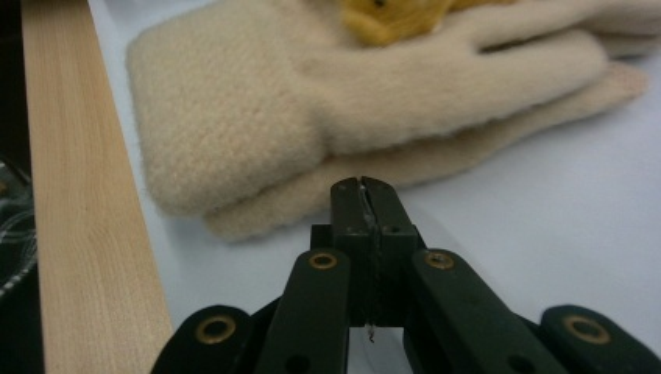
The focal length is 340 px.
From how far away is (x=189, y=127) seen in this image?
10.3 centimetres

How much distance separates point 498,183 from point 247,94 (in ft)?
0.324

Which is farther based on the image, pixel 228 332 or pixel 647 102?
pixel 647 102

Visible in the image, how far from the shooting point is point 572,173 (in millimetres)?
130

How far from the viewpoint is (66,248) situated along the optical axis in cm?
14.6

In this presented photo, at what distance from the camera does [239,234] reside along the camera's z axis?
0.412 feet

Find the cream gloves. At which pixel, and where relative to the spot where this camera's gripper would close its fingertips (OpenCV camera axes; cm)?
[374, 100], offset (0.5, -3.3, -0.7)

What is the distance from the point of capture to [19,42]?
9.43 inches

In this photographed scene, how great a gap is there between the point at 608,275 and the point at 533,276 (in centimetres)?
2.4

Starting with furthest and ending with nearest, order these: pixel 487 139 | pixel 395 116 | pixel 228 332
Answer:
pixel 487 139 > pixel 395 116 > pixel 228 332

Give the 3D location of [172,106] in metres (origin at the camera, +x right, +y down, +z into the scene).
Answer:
(-0.049, -0.025, 0.106)

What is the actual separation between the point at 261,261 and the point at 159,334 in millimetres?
48

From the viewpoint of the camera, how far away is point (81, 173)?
0.547ft

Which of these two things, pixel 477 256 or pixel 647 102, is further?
pixel 647 102

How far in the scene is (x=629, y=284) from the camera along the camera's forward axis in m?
0.110

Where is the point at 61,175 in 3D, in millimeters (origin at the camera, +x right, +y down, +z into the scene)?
(-134, -6, 168)

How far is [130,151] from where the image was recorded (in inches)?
6.19

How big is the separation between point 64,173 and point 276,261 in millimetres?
132
